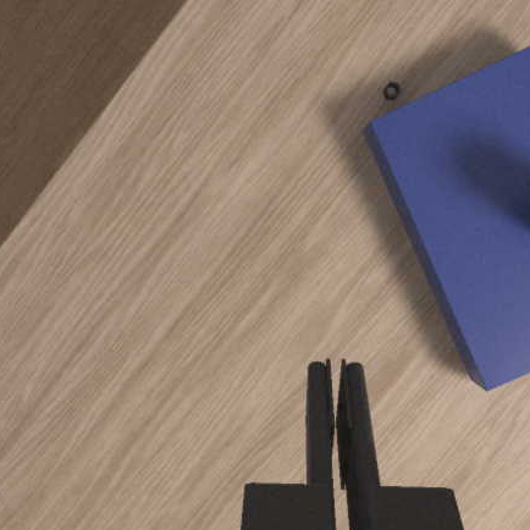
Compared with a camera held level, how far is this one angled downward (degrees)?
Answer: 87 degrees
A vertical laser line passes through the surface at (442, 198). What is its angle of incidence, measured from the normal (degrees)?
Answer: 0 degrees
